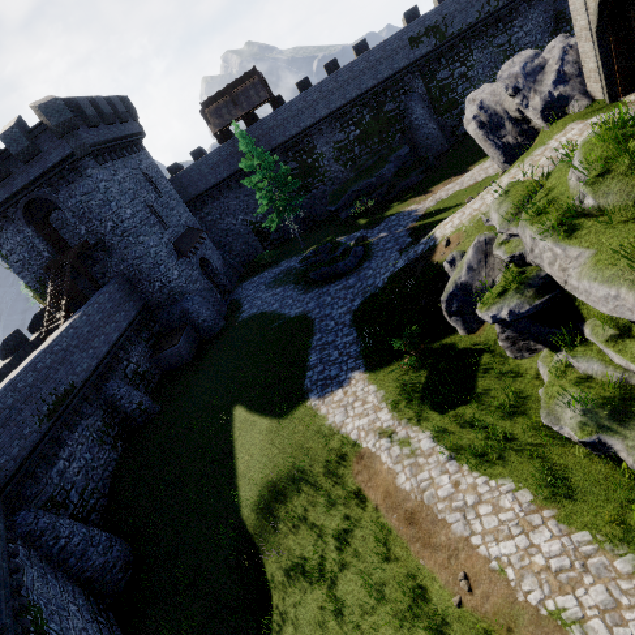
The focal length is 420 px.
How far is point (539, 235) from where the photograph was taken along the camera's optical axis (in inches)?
405

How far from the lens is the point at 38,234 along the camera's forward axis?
27780mm

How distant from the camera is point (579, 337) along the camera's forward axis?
449 inches

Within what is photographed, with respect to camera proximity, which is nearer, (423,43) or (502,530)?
(502,530)

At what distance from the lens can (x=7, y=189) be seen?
2566 centimetres

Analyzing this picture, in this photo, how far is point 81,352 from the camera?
22198mm

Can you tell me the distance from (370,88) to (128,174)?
2136 cm

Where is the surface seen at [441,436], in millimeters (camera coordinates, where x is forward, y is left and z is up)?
(12413, -3647, -3505)

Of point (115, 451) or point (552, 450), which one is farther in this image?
point (115, 451)

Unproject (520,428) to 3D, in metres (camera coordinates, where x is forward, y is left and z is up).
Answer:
(11.30, -5.44, -2.97)

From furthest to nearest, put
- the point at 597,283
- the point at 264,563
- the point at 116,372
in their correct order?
the point at 116,372
the point at 264,563
the point at 597,283

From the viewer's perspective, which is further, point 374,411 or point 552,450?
point 374,411

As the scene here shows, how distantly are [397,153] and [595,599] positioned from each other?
3312 cm

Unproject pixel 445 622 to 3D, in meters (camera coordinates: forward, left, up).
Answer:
(9.46, -2.87, -6.88)

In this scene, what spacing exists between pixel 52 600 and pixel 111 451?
8.89 m

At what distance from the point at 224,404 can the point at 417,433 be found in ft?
36.8

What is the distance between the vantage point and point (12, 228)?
27.3 meters

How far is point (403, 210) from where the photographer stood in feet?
99.8

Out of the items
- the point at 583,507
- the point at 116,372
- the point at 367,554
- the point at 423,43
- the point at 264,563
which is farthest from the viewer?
the point at 423,43

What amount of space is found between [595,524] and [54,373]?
2177 centimetres

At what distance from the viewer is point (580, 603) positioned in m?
7.84

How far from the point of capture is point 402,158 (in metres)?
35.5

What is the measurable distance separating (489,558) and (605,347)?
5.73 metres
